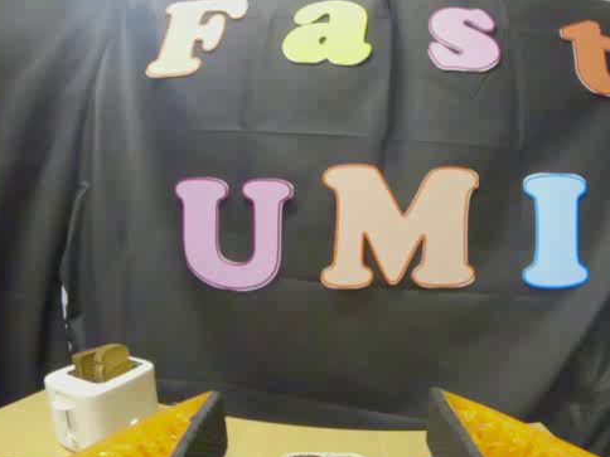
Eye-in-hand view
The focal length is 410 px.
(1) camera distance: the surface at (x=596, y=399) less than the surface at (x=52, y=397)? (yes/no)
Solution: no
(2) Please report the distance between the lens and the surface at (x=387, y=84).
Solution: 94.4 cm
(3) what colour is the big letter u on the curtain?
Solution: it's a light purple with a darker purple outline.
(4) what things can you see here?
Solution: cut-out letters, a dark curtain, a toaster with bread, a table and gripper fingers
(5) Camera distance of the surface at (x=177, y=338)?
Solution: 99.0 cm
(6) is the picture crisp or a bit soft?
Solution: it's a bit soft and grainy, though the big shapes are still easy to make out.
